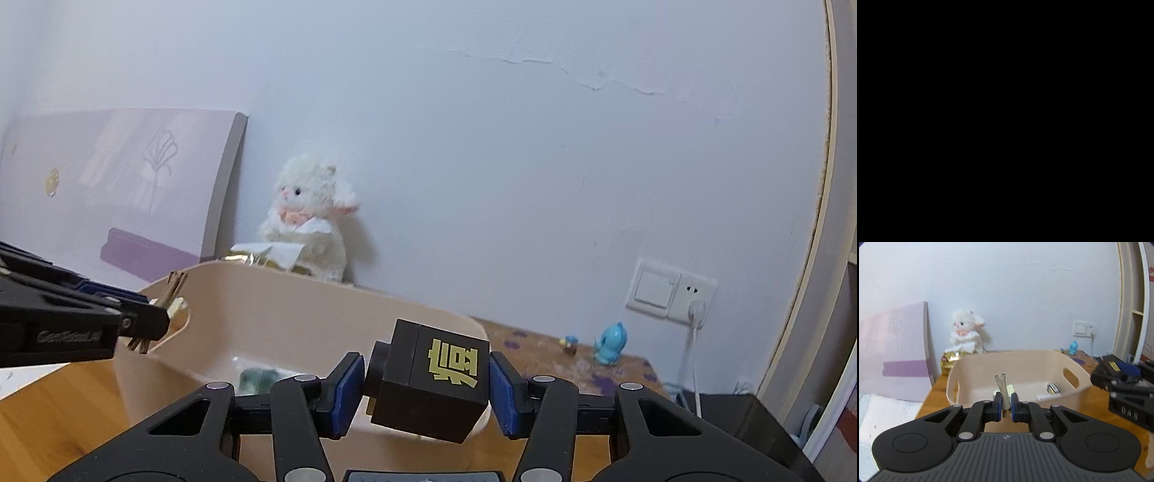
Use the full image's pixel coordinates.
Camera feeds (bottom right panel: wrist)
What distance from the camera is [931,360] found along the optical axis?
2.265 ft

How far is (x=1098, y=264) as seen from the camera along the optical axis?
51.2 centimetres

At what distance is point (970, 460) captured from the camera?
0.140ft

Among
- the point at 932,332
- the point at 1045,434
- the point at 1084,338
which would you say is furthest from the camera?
the point at 1084,338

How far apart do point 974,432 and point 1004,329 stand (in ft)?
2.070

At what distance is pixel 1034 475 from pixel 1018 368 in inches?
14.22

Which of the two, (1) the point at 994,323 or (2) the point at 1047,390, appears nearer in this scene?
(2) the point at 1047,390

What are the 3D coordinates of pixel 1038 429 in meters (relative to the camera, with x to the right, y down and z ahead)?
(0.017, 0.035, 0.066)

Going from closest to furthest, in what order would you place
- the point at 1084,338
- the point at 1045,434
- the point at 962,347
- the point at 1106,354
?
the point at 1045,434
the point at 962,347
the point at 1084,338
the point at 1106,354

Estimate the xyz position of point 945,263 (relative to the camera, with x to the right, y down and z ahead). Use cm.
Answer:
(-29.5, -48.1, 48.8)

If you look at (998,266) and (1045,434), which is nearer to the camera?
(1045,434)

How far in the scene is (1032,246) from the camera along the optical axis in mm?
482

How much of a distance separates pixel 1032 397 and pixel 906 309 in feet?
2.331

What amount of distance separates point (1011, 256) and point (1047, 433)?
69.5 cm

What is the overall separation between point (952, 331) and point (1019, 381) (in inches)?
14.29

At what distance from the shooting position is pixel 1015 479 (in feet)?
0.113

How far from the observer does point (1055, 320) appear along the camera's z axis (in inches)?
25.83

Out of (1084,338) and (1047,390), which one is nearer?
(1047,390)

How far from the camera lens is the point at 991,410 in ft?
0.327

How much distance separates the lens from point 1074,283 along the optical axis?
57.0 cm

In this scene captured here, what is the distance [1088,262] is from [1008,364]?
732 mm

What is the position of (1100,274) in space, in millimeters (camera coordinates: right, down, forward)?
(546, -517, 538)

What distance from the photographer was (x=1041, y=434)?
6.0 cm
